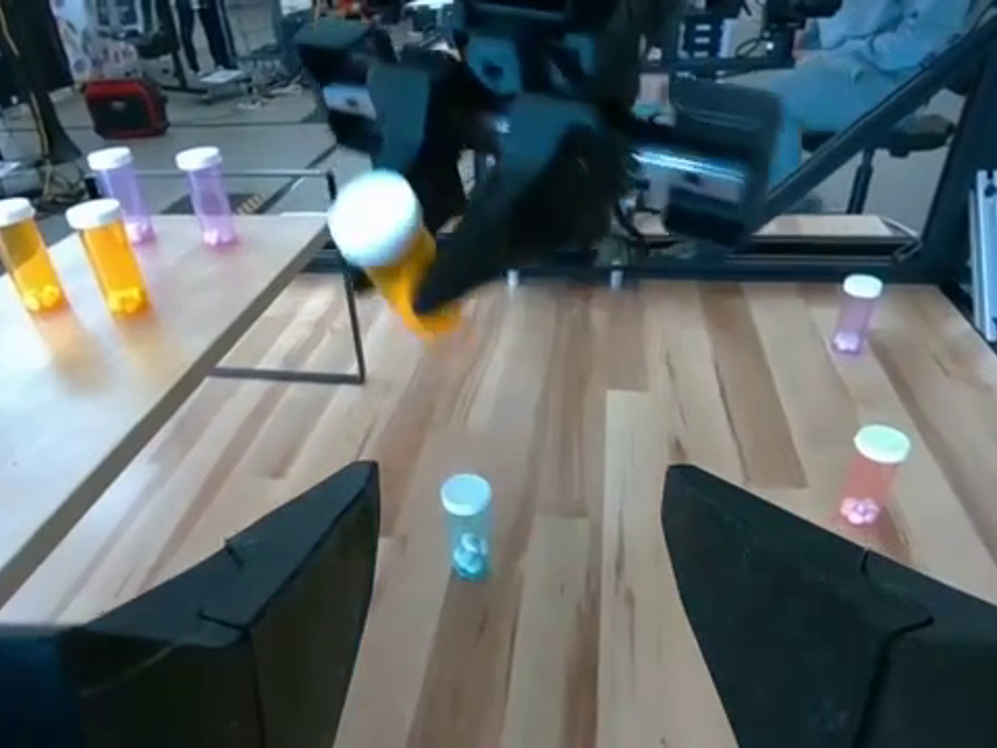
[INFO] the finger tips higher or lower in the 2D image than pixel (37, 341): lower
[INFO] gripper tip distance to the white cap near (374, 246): 12.1 cm
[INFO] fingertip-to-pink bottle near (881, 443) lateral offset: right by 22.2 cm
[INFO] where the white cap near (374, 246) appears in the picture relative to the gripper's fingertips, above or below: above
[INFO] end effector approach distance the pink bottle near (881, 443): 25.1 cm
